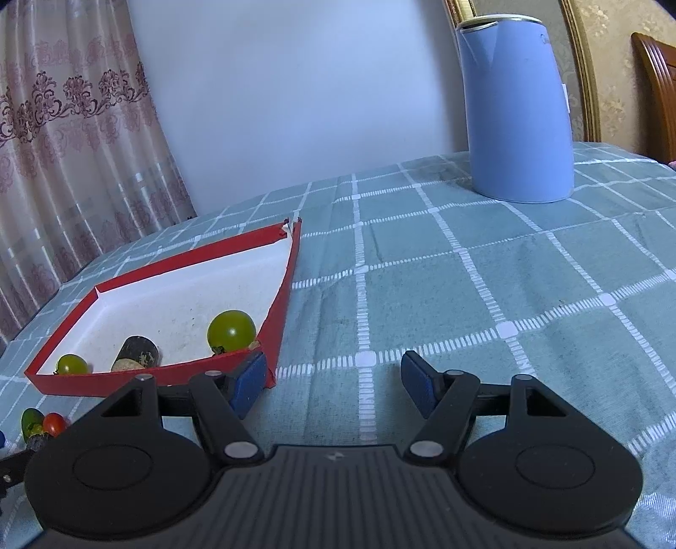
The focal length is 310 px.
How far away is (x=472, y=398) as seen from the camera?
0.250 feet

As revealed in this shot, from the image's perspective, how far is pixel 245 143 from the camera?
108.9 centimetres

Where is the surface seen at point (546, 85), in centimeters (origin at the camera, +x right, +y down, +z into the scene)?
(23.5, -21.8, 24.0)

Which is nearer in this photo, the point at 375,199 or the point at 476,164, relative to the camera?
the point at 476,164

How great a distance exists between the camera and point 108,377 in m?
0.181

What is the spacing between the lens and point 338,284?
271mm

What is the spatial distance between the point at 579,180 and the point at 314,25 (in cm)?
91.7

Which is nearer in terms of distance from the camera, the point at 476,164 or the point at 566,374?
the point at 566,374

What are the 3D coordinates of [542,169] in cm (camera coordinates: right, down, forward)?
(23.8, -13.0, 28.9)

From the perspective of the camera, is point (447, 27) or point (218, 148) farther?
point (218, 148)

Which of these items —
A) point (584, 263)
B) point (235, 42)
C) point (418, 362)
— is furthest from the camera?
point (235, 42)

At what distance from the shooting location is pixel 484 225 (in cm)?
29.2

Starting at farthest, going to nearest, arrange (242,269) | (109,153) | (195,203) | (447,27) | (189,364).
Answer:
(195,203)
(109,153)
(447,27)
(242,269)
(189,364)

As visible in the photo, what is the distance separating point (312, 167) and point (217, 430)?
43.78 inches

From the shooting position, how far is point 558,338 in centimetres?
15.4

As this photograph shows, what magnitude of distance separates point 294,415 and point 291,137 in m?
1.058

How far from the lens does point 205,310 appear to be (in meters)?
0.290

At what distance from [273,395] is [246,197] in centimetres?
116.7

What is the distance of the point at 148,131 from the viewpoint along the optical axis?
1.120 m

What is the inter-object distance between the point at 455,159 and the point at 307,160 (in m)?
0.663

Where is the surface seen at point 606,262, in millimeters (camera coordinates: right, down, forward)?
(226, -17, 190)

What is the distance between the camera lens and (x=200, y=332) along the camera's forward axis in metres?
0.261

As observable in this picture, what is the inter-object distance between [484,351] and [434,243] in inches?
5.54
